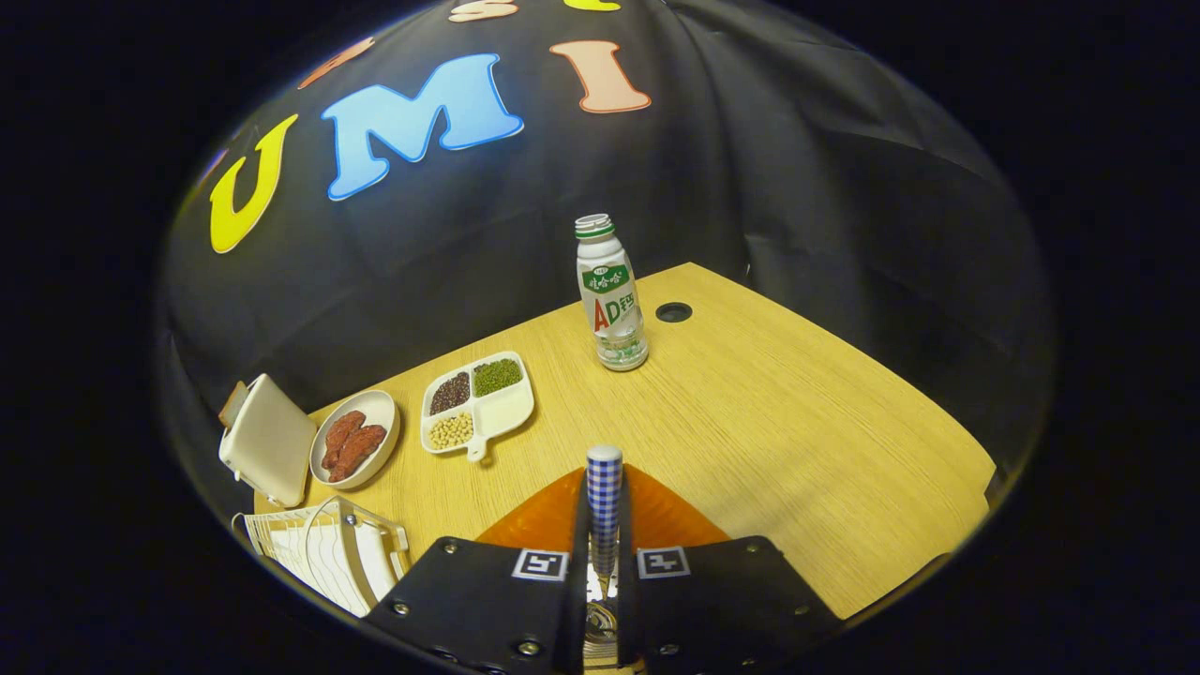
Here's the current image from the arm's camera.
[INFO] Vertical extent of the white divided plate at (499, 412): 1.8 cm.
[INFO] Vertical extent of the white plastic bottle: 18.6 cm.
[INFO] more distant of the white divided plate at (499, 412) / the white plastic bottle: The white divided plate.
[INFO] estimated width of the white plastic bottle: 5.3 cm.
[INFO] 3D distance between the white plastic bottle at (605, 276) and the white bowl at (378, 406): 39.7 cm.
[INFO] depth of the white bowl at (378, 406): 36.3 cm.
